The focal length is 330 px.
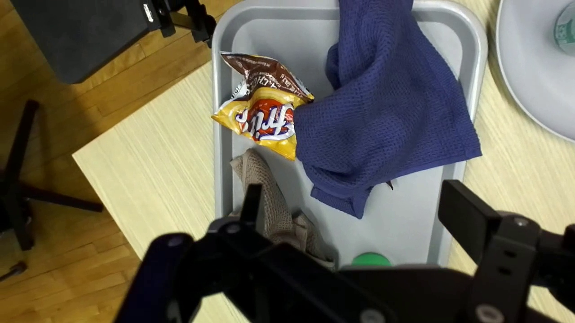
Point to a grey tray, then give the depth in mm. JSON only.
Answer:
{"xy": [409, 224], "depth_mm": 415}

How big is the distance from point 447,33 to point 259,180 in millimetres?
264

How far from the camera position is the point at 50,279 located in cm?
165.4

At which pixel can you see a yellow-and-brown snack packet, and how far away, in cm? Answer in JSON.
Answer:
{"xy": [269, 119], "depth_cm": 39.8}

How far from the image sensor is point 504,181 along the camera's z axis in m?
0.380

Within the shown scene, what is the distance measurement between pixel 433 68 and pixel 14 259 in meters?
2.135

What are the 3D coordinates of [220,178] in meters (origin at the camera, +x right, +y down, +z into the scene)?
(-0.095, 0.028, 0.442)

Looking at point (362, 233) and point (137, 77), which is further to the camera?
point (137, 77)

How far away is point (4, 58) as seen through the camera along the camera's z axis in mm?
1386

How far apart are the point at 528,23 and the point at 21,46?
172.1 cm

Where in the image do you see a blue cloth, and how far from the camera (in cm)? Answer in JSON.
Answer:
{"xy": [382, 116], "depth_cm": 33.6}

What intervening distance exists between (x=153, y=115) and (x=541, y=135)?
1.569 feet

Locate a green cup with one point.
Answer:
(370,258)

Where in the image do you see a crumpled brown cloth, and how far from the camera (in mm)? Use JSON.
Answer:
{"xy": [272, 198], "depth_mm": 390}

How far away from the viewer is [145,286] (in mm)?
86

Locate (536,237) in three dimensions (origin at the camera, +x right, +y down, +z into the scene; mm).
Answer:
(75, 24, 101)

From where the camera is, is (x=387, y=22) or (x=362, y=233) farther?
(x=362, y=233)

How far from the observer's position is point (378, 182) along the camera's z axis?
0.378 metres

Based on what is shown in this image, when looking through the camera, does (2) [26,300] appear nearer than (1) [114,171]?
No

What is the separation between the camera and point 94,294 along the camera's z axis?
5.287ft

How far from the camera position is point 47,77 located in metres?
1.357

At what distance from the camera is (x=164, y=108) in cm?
45.2
